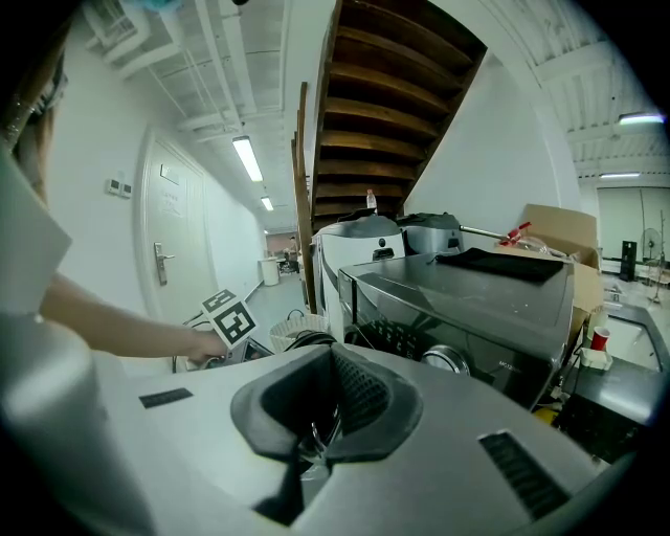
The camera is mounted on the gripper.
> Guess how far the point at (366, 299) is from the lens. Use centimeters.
34.5cm
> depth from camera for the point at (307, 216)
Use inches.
71.8in
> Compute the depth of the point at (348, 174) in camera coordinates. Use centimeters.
142.0cm
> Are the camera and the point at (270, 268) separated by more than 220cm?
yes
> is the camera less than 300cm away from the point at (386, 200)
yes
